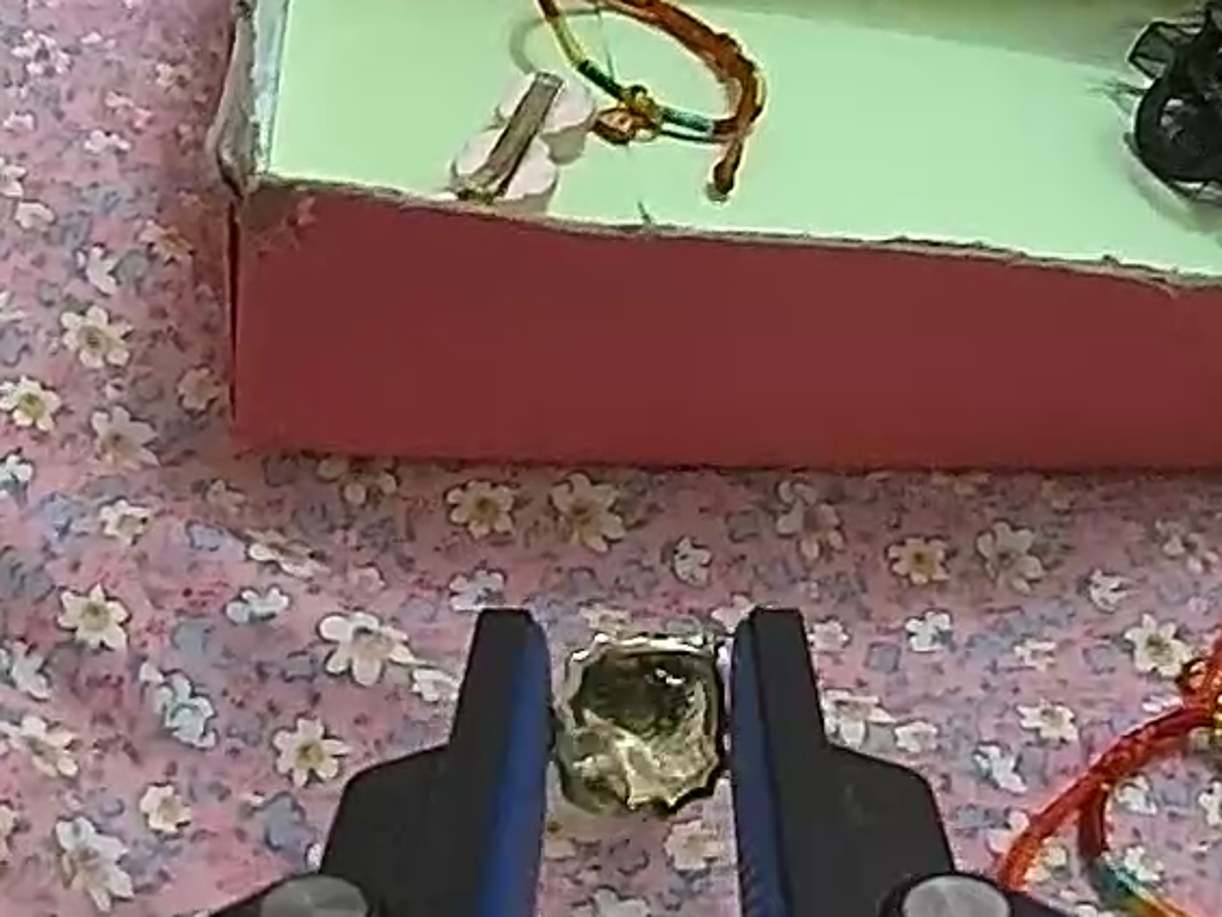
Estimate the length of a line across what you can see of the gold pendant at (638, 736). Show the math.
Actual size ≈ 1.7 cm
Edge pixels: (638, 636), (638, 816)
Apparent size = 816 - 636 = 180 px
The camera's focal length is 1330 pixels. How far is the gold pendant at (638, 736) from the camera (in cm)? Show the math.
Depth = focal length × actual size / apparent size = 1330 × 1.7 / 180 = 12.6 cm
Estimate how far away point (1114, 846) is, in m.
0.174
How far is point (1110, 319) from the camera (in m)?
0.184
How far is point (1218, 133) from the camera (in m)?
0.285
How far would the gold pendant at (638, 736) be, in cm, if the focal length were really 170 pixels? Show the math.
Depth = focal length × actual size / apparent size = 170 × 1.7 / 180 = 1.6 cm
